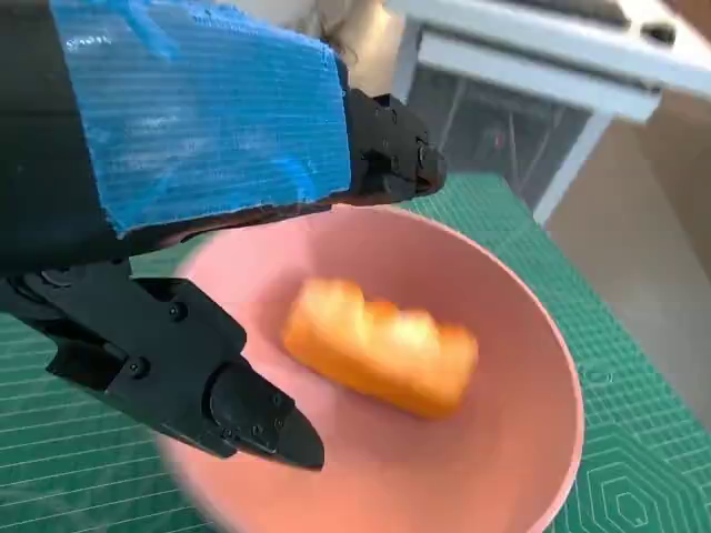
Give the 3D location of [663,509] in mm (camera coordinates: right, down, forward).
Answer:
(190, 147, 265)

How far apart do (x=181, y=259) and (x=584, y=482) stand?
0.32 metres

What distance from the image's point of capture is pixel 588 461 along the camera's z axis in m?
0.28

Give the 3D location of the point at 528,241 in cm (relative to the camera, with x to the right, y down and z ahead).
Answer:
(17.6, -2.8, 43.9)

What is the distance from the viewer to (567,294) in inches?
15.44

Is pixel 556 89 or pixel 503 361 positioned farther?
pixel 556 89

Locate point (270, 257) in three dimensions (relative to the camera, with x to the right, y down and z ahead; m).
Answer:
(-0.049, -0.007, 0.256)

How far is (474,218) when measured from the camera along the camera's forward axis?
1.481 feet

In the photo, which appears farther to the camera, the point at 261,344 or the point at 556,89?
the point at 556,89

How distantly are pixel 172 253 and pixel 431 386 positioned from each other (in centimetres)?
22.3

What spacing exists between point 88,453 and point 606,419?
1.075ft

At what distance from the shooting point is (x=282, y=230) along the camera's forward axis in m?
0.26

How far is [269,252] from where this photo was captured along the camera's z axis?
0.26 m

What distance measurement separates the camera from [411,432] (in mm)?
258

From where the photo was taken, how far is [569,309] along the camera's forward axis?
37.8 cm

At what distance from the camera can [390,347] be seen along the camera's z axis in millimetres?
258

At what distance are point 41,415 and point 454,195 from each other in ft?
1.32

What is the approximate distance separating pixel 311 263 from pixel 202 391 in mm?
193

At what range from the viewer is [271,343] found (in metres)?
0.27

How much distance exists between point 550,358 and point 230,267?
0.18 meters

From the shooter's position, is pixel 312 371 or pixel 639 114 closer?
pixel 312 371
